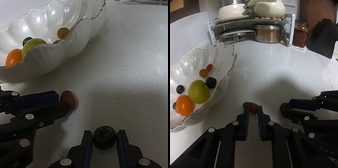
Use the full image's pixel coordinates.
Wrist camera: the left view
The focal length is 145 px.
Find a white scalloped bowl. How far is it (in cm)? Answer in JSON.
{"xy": [46, 68], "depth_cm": 17.4}
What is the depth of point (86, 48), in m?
0.24
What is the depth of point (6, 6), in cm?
29.1
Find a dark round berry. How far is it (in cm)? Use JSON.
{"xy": [104, 140], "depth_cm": 11.9}
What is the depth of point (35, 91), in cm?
19.9
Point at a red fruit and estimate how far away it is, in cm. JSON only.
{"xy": [70, 97], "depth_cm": 15.9}
